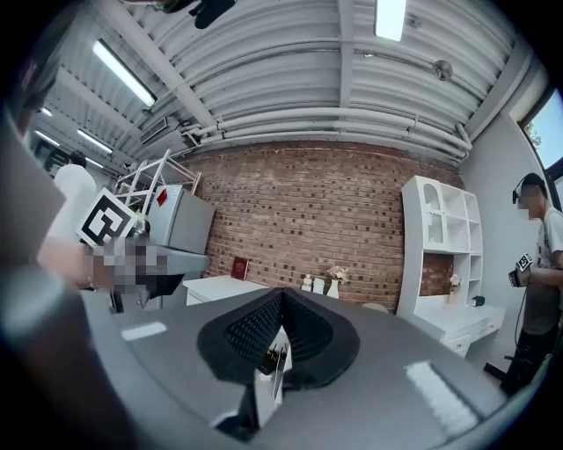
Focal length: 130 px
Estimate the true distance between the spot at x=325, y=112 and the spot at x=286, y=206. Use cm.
Roughly 106.8 cm.

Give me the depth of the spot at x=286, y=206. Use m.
Looks like 1.386 m.

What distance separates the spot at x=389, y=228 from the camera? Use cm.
That's 108.6 cm.

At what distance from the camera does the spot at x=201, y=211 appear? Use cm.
It's 132.0 cm away.

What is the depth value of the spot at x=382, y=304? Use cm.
Roughly 93.4 cm from the viewpoint.

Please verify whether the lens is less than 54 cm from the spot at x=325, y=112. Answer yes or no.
No

